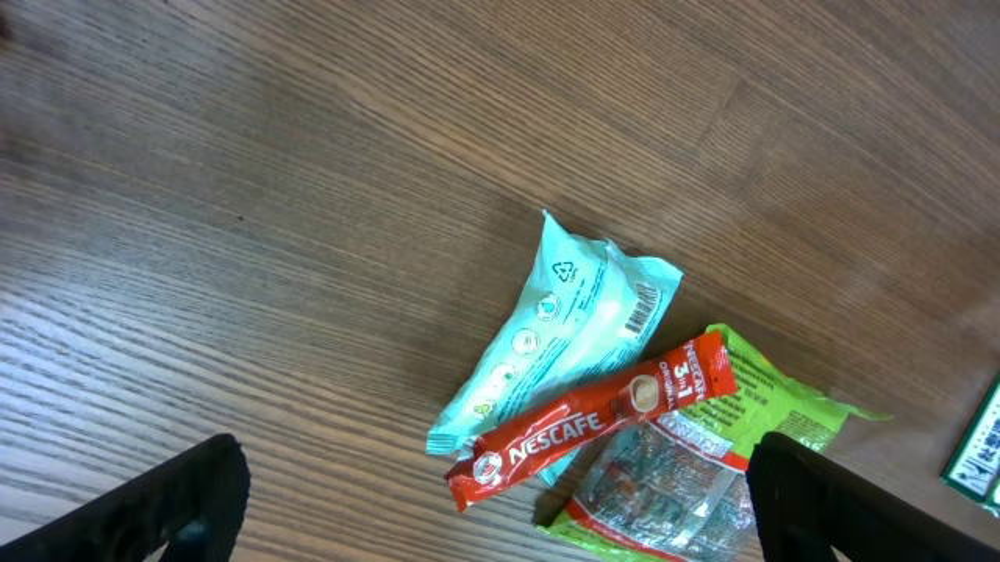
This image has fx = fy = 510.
Question: which one's farther from the fingertips, the teal packet at 578,330 or the green packet at 658,506?
Answer: the green packet

Question: Considering only straight-line distance, is the barcode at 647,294 within 30 centimeters of the gripper's fingertips? (Y/N)
Answer: Y

